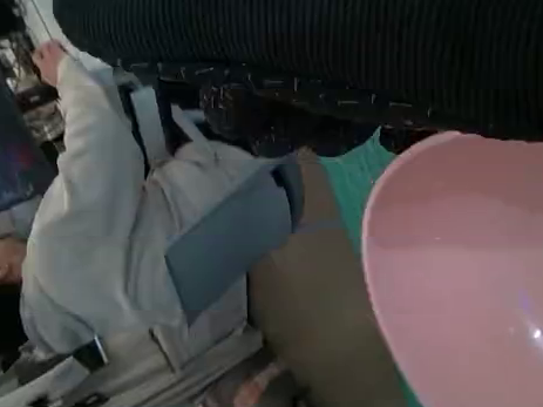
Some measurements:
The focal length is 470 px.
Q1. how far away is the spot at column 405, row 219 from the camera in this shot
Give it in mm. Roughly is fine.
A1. Maybe 212mm.

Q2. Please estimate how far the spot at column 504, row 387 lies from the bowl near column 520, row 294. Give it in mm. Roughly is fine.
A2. 45mm or so.

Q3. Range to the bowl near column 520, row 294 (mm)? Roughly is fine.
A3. I'd say 226mm.

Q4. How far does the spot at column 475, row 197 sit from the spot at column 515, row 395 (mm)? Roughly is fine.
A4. About 99mm.

